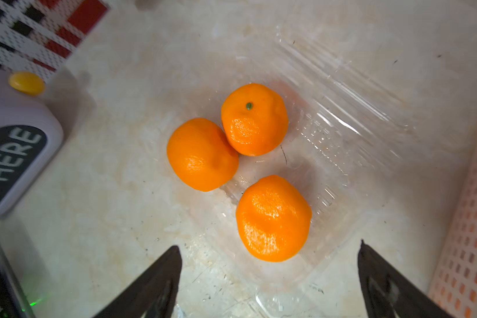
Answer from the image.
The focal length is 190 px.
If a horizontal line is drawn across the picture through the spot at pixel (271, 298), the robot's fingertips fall above it.
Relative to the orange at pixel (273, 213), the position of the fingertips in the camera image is lower.
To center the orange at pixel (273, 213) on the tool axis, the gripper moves 0.6 cm to the right and 4.3 cm down.
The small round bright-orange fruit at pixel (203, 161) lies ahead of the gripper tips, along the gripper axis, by 10.7 cm.
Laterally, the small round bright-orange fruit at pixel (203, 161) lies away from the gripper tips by 6.4 cm to the left.
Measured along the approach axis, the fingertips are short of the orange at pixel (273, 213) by 7.4 cm.
